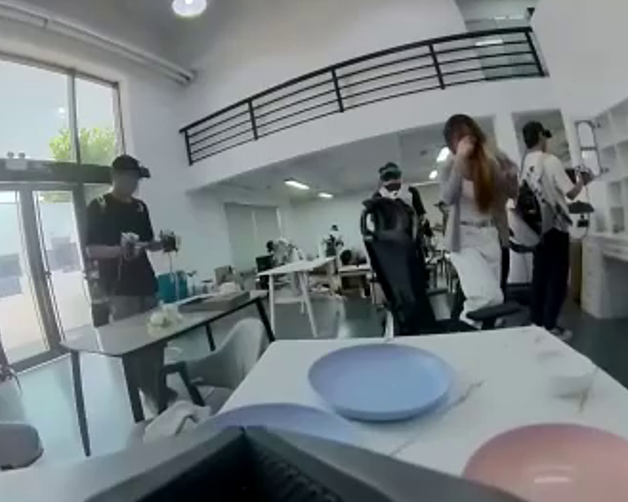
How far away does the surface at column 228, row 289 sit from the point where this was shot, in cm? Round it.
around 170cm
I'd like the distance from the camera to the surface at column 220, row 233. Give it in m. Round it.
around 5.99m
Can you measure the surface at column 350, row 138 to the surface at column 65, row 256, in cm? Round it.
around 441cm
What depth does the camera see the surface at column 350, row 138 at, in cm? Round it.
around 423cm
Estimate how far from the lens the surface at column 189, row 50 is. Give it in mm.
around 5011mm
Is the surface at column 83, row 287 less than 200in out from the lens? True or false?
true
